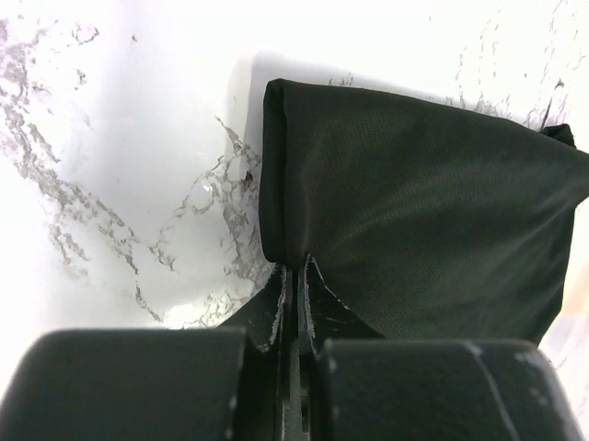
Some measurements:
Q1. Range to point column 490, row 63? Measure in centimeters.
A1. ~18.0 cm

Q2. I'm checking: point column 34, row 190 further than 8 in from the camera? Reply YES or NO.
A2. NO

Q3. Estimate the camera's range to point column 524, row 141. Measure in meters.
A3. ~0.191 m

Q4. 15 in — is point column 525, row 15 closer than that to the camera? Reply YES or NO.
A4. YES

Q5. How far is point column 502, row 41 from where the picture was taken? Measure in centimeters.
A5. ~18.0 cm

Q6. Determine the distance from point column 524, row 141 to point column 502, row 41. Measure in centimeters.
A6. ~5.2 cm

